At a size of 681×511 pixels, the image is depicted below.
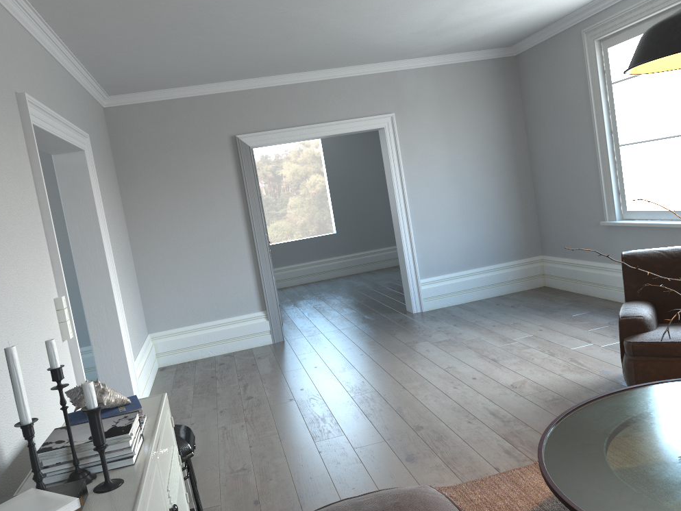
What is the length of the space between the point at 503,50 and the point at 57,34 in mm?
4706

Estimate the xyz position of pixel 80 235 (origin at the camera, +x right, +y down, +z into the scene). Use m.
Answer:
(-1.94, -0.15, 4.54)

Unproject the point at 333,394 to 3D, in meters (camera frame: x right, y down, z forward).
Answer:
(-0.05, 1.02, 4.49)

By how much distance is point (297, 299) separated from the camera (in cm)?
899

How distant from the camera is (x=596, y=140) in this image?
5.66 metres

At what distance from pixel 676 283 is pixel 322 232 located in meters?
9.70

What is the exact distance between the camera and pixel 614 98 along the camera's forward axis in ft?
17.8

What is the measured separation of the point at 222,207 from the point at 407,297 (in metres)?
2.27

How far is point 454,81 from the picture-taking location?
22.0 ft

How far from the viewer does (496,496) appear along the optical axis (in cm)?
271

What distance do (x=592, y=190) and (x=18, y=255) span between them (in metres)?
5.11

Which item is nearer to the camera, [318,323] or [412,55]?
[412,55]

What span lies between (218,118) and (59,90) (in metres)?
2.23

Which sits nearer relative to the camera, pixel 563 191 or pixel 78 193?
pixel 78 193

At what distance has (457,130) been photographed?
6743 millimetres

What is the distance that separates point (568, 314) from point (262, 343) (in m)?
3.07

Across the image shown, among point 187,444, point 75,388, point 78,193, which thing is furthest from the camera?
point 78,193

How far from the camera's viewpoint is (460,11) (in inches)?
193

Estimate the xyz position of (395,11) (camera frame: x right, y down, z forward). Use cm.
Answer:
(42, -186, 460)

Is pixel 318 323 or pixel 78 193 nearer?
pixel 78 193

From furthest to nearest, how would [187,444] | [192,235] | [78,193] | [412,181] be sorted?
[412,181], [192,235], [78,193], [187,444]

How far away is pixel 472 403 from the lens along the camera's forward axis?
12.7 feet

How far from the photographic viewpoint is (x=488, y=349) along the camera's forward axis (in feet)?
16.2
